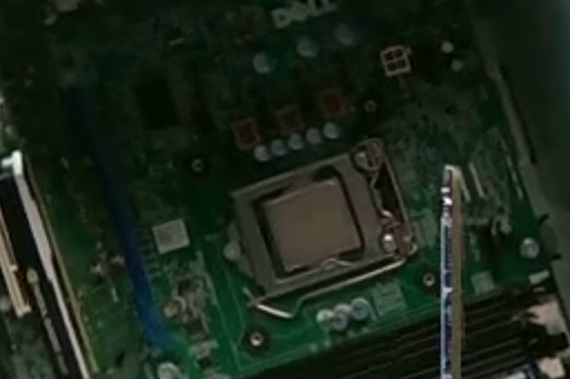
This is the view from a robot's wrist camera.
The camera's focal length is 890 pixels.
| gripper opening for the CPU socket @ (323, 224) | 6.6 centimetres |
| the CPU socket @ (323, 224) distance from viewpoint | 35.7 centimetres |
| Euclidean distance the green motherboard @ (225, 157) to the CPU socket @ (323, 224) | 4.9 centimetres |
